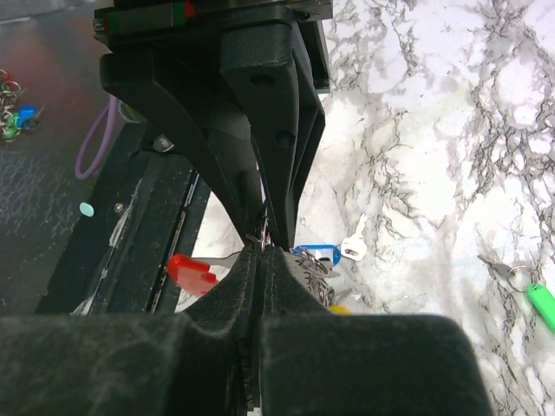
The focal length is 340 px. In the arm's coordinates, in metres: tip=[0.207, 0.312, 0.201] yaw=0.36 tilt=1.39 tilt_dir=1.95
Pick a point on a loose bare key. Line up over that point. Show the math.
Loose bare key: at (355, 247)
Spot straight below the gripper: (298, 333)
Offset right in the picture ≈ 0.060 m
Offset up in the picture ≈ 0.080 m
Picture right, in the arm's axes = (cos(yaw), sin(yaw)) = (cos(0.36), sin(0.36)) = (0.936, 0.352)
Picture up, in the arm's axes = (-sin(yaw), cos(yaw)) = (-0.352, 0.936)
Move = offset right × picture right + offset up × picture up = 0.060 × (0.936, 0.352) + 0.080 × (-0.352, 0.936) = (0.028, 0.096) m
Goal = tip + move = (0.207, 0.312) + (0.028, 0.096) = (0.235, 0.408) m
Distance to move = √(0.028² + 0.096²) = 0.100 m
Lined up already (within 0.02 m)? 0.100 ≥ 0.02, so no
